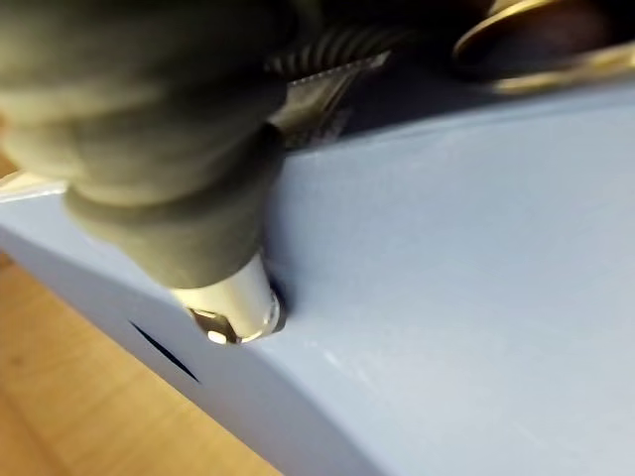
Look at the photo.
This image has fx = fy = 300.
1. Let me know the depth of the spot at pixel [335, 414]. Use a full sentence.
Seen from the camera, the spot at pixel [335, 414] lies at a depth of 12.9 centimetres.
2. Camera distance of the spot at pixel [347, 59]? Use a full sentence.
The z-distance from the camera to the spot at pixel [347, 59] is 7.1 centimetres.
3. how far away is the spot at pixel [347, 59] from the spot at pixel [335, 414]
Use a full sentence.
A string stretched from the spot at pixel [335, 414] to the spot at pixel [347, 59] would measure 12.8 centimetres.
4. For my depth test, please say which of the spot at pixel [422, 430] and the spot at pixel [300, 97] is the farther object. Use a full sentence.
Ranking the spot at pixel [422, 430] and the spot at pixel [300, 97] by depth, the farther comes out as the spot at pixel [422, 430].
